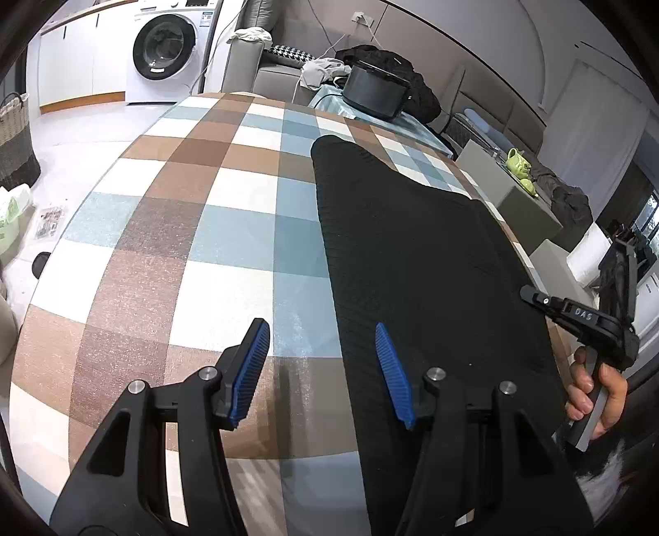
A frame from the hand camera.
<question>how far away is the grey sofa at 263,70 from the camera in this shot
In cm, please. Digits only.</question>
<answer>127.4</answer>
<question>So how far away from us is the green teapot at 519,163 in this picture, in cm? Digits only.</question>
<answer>89.0</answer>
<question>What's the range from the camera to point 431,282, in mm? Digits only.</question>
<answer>258</answer>
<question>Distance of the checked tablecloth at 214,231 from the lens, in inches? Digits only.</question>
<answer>9.0</answer>
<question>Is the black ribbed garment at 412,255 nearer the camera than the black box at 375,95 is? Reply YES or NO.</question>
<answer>YES</answer>
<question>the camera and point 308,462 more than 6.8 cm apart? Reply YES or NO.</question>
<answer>YES</answer>
